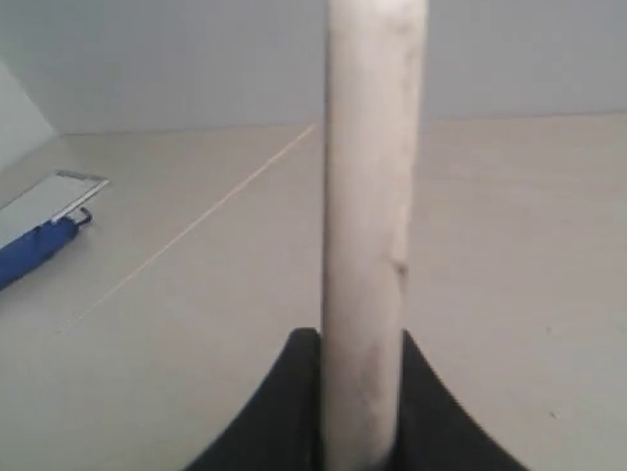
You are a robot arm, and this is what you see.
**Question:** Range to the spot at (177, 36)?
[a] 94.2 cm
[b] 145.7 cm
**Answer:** a

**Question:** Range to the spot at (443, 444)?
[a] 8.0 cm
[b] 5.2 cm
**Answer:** a

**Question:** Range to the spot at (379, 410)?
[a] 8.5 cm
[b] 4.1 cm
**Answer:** a

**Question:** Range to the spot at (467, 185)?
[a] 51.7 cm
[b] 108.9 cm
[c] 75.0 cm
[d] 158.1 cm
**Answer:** a

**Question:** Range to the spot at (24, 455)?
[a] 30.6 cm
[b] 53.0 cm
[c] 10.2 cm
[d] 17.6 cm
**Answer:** b

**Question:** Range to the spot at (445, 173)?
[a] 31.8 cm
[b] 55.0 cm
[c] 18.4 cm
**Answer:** b

